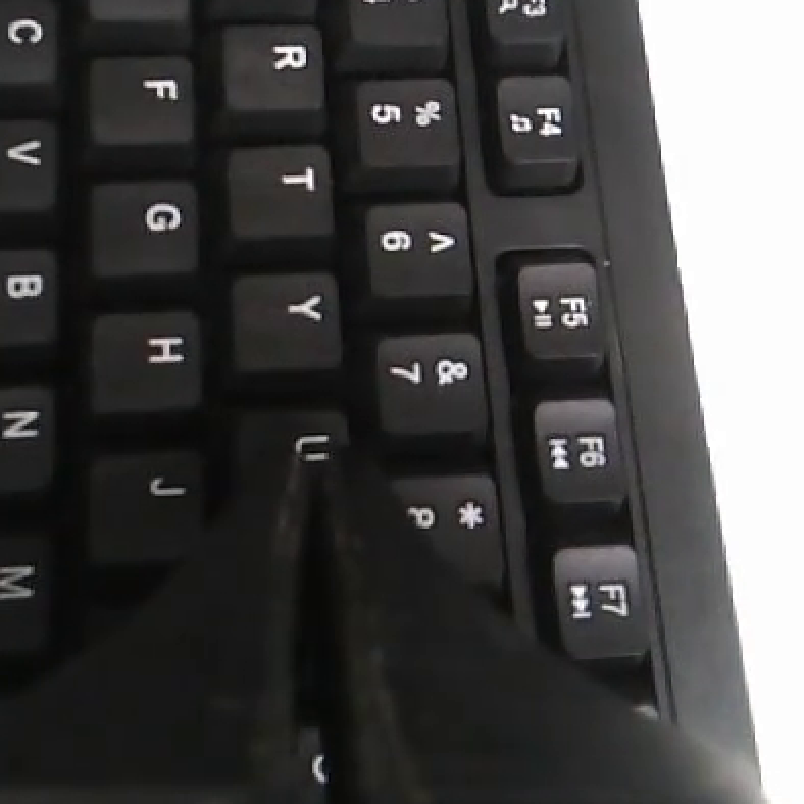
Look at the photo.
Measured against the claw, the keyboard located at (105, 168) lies left.
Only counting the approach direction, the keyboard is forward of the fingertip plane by 0.04 meters.
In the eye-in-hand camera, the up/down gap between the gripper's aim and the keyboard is 0.04 meters up.
